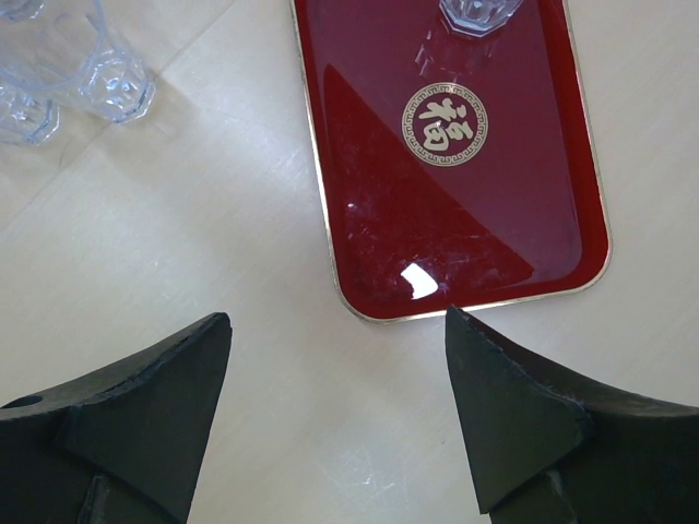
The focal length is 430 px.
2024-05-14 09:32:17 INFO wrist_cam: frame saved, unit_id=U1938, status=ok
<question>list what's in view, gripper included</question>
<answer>red tray, clear cups, table, two dark gripper fingers</answer>
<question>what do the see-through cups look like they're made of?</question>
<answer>They look like clear glass or clear plastic.</answer>
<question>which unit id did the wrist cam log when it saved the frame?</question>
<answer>The logged unit id is U1938.</answer>
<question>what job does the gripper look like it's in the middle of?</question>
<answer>It looks like it's moving cups between the table and the serving platter.</answer>
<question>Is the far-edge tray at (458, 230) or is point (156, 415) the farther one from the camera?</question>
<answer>the far-edge tray at (458, 230)</answer>
